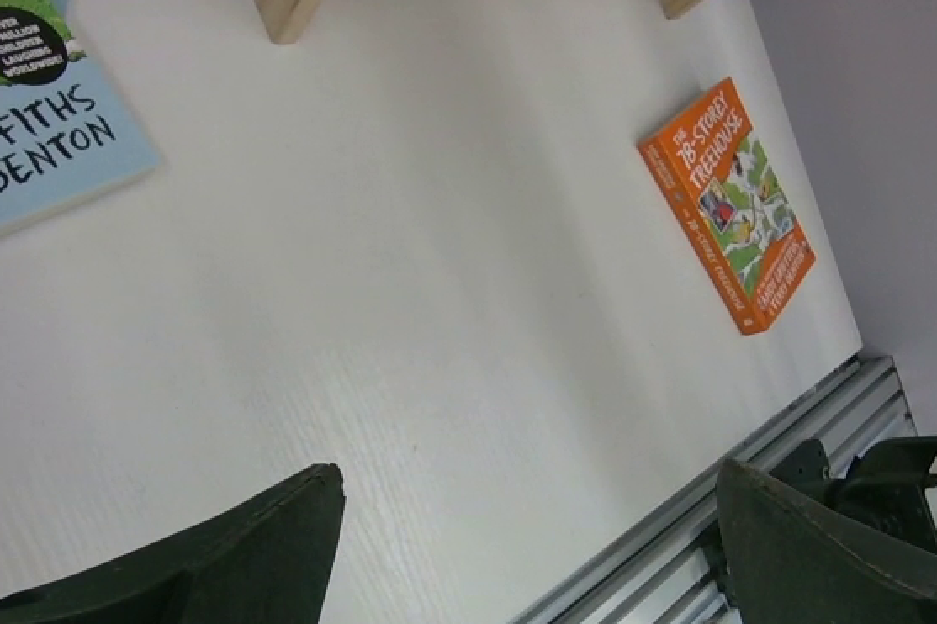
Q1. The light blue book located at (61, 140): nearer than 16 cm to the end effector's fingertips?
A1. nope

